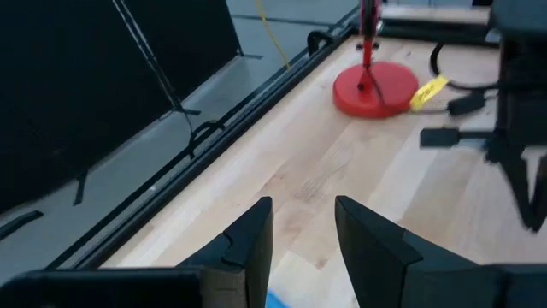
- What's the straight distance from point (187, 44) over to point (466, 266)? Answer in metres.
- 2.55 m
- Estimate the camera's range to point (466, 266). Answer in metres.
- 0.05 m
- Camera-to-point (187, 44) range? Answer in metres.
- 2.29 m
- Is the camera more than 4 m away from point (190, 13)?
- No
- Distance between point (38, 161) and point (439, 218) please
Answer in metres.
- 2.15 m
